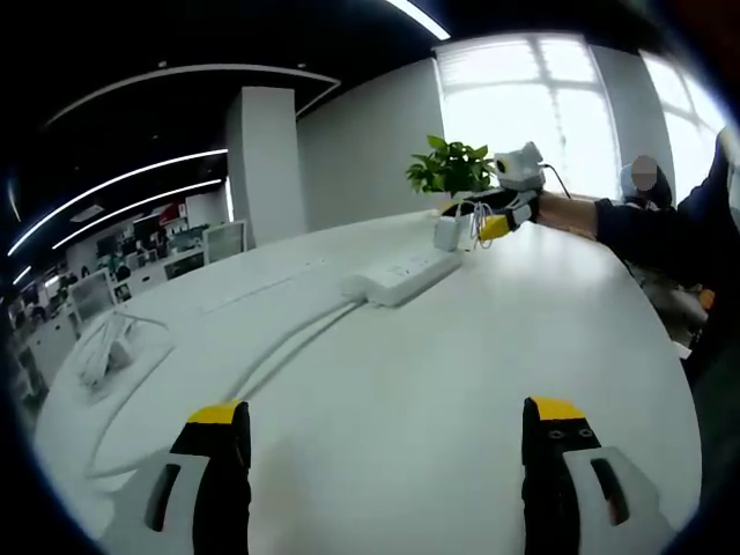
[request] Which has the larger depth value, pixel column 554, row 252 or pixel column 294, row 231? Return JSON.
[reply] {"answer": "pixel column 294, row 231"}
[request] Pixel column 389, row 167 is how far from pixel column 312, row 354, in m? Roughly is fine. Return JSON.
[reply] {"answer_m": 2.8}
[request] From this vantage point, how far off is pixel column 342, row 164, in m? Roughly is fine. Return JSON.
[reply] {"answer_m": 3.0}
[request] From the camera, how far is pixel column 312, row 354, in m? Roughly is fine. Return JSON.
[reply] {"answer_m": 0.2}
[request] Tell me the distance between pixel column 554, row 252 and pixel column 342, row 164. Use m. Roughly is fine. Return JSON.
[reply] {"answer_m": 3.1}
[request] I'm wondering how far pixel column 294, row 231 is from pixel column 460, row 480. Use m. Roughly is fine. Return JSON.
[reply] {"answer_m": 3.3}
